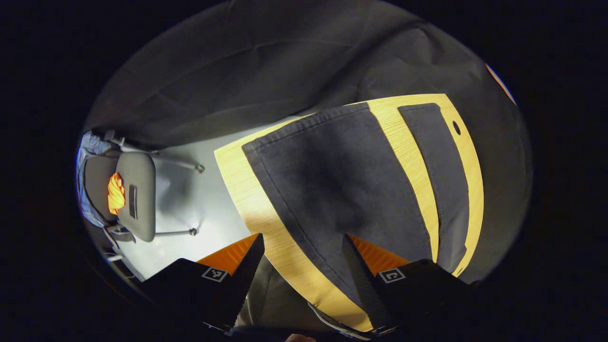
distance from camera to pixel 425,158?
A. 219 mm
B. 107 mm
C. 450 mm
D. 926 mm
A. 219 mm
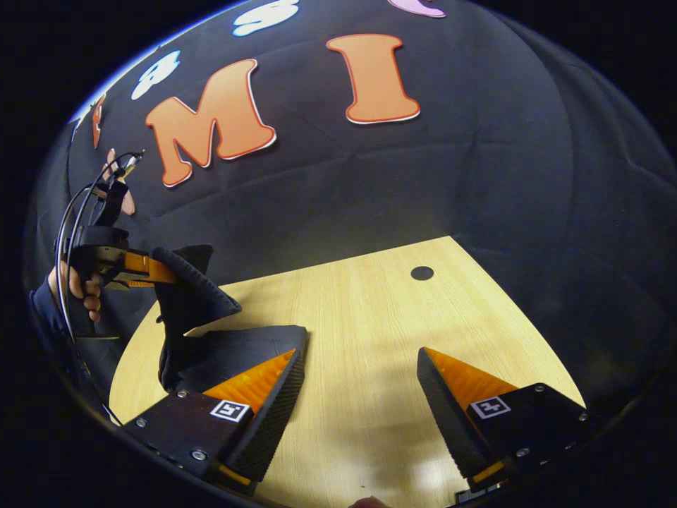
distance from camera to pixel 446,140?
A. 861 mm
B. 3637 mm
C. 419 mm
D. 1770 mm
C. 419 mm
